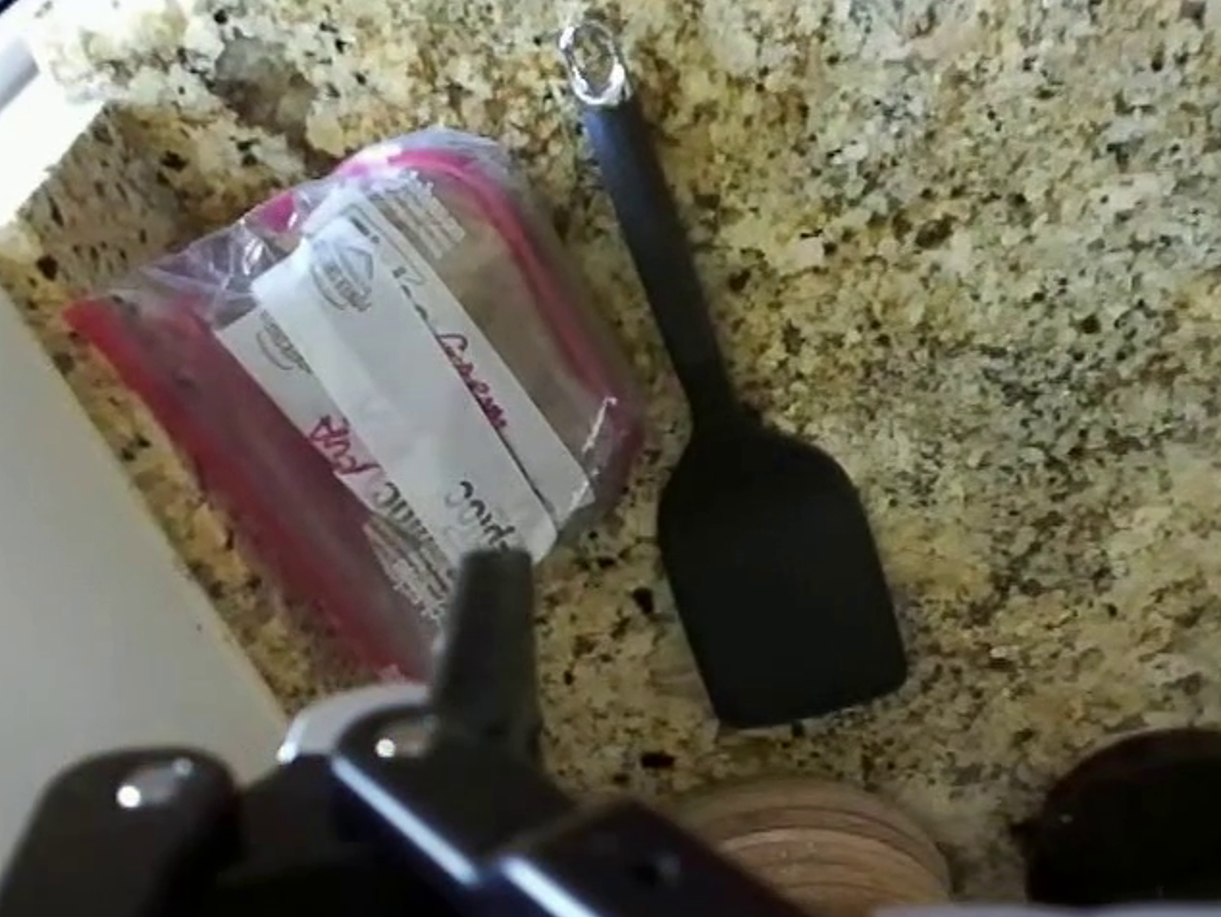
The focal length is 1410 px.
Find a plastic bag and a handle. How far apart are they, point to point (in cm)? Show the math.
Plastic bag: pixel (363, 349), depth ≈ 49.4 cm
Handle: pixel (619, 133), depth ≈ 52.1 cm
Offset across the image ≈ 12.1 cm
Depth offset = 52.1 - 49.4 = 2.7 cm
Total distance = sqrt(offset across the image^2 + depth offset^2) = sqrt(12.1^2 + 2.7^2) = 12.4 cm
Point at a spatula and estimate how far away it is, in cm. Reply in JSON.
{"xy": [765, 532], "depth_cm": 63.3}
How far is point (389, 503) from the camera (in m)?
0.522
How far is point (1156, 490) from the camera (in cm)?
64.4
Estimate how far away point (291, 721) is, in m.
0.557
